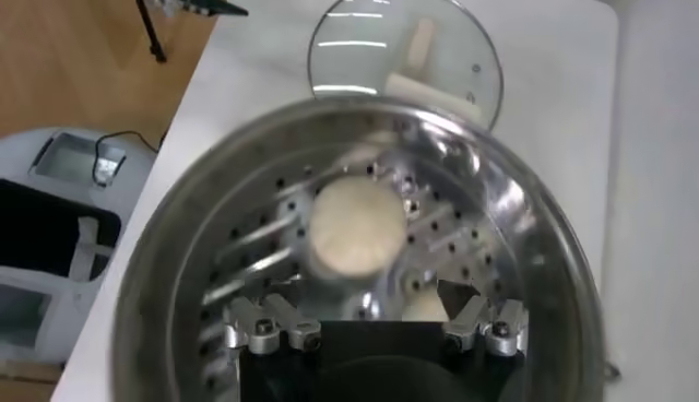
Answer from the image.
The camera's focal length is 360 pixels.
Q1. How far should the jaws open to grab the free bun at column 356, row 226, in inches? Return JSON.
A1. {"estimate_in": 2.9}

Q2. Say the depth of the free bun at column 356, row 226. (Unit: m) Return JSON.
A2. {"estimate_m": 0.256}

